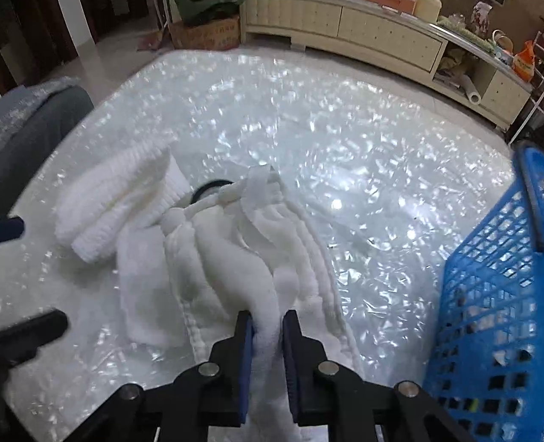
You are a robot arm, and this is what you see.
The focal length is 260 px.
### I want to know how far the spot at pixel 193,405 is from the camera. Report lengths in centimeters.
Approximately 5.3 centimeters

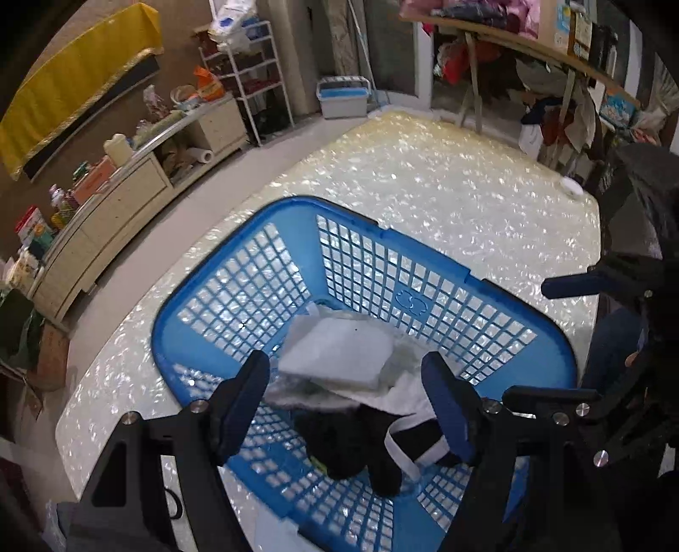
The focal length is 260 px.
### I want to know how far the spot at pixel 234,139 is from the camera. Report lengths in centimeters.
Approximately 133.8 centimeters

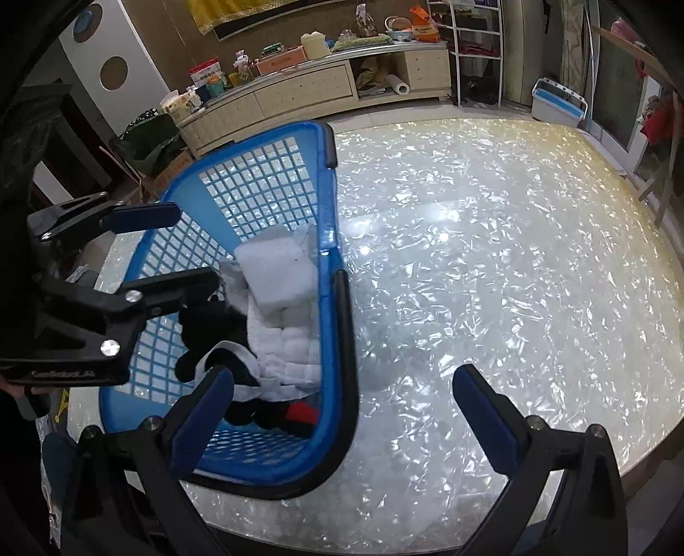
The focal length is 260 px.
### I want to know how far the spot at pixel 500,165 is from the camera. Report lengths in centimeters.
Approximately 31.1 centimeters

